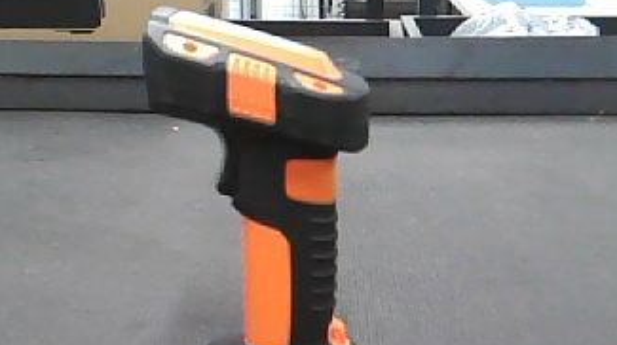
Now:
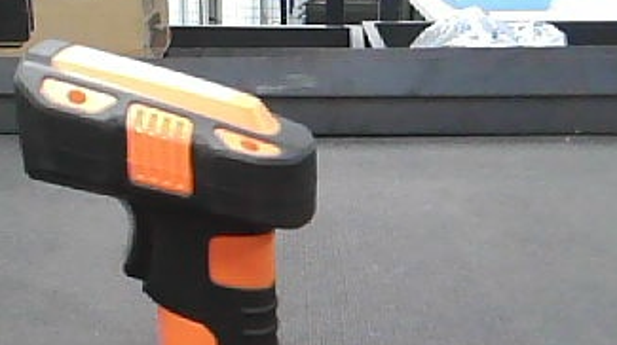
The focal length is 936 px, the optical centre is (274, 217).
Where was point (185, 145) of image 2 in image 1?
[271, 84]
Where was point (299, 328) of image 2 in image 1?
[347, 265]
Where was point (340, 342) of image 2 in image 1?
[383, 275]
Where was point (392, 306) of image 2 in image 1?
[427, 249]
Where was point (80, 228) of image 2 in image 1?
[153, 187]
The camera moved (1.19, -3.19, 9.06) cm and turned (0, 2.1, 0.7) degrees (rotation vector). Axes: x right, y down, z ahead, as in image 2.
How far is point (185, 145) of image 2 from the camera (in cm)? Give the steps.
In image 1: (271, 84)
Lens distortion: small
With the camera's turn undone = (271, 84) rotated by (0, -2.1, -0.7) degrees = (235, 84)
Disparity in y = 84 - 145 = -61 px
Pixels from centre = 84 - 217 = -133 px
Depth = (focal length × move down - pixels from centre × move ahead) / disparity = (936 × (-3.19) - (-133) × 9.06) / (-61) = (-2985.84 - (-1204.98)) / (-61) = -1780.86 / (-61) = 29.2 cm
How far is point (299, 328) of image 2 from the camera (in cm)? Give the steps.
In image 1: (347, 265)
Lens distortion: small
With the camera's turn undone = (347, 265) rotated by (0, -2.1, -0.7) degrees = (313, 264)
Disparity in y = 264 - 328 = -64 px
Pixels from centre = 264 - 217 = 47 px
Depth = (focal length × move down - pixels from centre × move ahead) / disparity = (936 × (-3.19) - 47 × 9.06) / (-64) = (-2985.84 - 425.82) / (-64) = -3411.66 / (-64) = 53.3 cm
